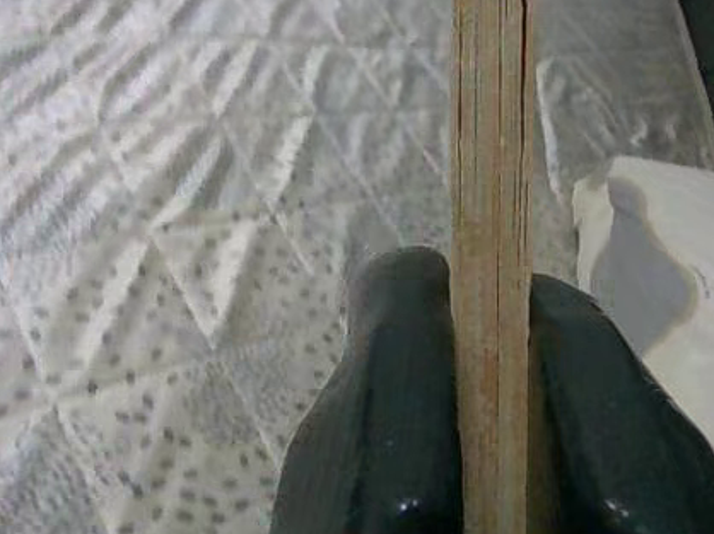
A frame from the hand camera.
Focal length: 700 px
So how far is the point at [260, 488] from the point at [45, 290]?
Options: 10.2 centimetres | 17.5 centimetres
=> 17.5 centimetres
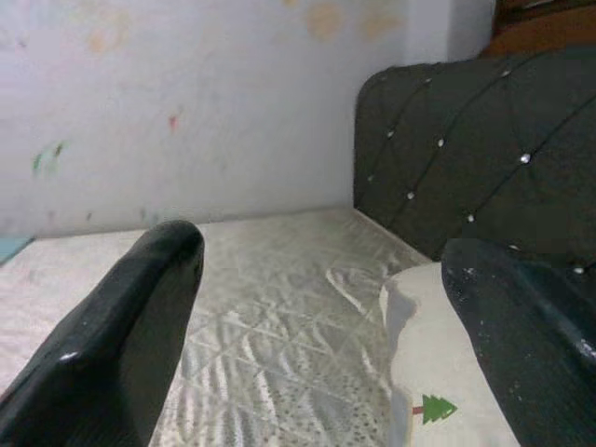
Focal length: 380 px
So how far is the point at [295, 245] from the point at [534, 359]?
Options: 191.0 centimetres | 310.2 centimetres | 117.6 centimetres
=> 117.6 centimetres
